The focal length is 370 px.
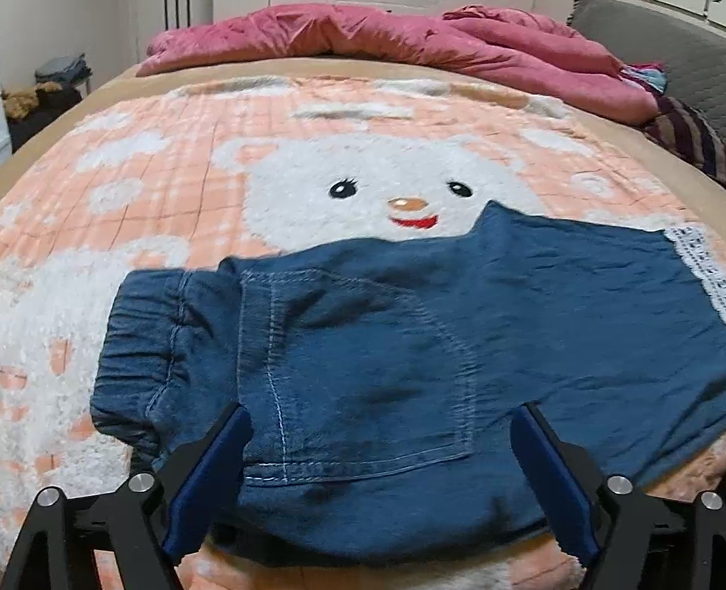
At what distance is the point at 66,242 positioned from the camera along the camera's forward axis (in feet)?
0.81

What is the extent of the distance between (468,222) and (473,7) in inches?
52.27

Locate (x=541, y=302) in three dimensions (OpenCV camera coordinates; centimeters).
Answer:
(12.0, 0.4, 22.7)

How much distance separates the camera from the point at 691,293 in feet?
0.80

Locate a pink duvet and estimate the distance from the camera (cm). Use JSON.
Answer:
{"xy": [392, 47], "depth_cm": 85.4}

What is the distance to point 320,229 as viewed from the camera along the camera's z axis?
28.0 centimetres

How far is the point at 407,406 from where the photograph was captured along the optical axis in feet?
0.51

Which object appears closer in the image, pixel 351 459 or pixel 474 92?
pixel 351 459

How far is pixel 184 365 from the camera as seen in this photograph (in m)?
0.13

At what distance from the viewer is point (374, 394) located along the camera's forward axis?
157 mm

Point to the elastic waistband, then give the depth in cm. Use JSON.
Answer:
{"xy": [141, 357], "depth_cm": 12.7}

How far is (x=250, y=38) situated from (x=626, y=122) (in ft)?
3.78

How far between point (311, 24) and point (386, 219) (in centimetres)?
88.9

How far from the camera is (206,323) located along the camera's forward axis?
0.14 m

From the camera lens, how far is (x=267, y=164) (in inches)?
13.75

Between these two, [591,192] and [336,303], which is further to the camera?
[591,192]

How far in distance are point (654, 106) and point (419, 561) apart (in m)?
1.40

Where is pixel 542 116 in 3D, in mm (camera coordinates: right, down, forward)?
(346, -355, 595)

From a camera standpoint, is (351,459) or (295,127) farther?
(295,127)
